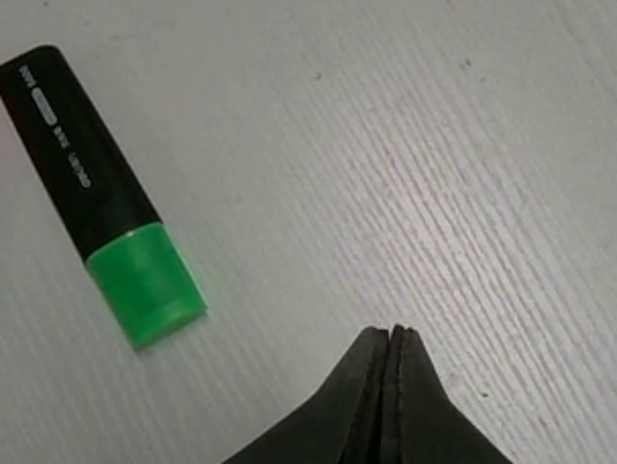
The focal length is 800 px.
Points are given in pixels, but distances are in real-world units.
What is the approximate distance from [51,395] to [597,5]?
9.25 inches

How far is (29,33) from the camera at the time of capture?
0.966 feet

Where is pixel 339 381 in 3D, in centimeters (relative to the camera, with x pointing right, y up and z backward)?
(0.5, -2.2, -11.5)

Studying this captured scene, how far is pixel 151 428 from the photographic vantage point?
265 mm

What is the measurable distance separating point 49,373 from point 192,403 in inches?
1.85

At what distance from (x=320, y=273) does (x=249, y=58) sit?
0.081m

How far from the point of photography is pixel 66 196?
268 mm

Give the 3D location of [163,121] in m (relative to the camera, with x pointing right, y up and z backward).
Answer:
(-0.049, 0.038, -0.286)

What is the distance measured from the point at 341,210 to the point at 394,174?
0.074ft

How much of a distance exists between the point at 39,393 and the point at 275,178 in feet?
0.341

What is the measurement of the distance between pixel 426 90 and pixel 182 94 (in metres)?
0.085

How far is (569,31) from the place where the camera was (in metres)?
0.286

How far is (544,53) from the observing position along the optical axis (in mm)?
285

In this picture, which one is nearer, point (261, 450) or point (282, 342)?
point (261, 450)

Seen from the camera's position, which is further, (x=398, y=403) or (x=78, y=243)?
(x=78, y=243)

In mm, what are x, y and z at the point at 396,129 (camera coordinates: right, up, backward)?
(31, 36, -282)

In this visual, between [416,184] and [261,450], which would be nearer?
[261,450]

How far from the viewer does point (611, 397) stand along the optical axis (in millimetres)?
259

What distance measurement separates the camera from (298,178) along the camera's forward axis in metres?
0.280

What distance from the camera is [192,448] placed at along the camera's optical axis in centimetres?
26.3

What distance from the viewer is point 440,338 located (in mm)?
266
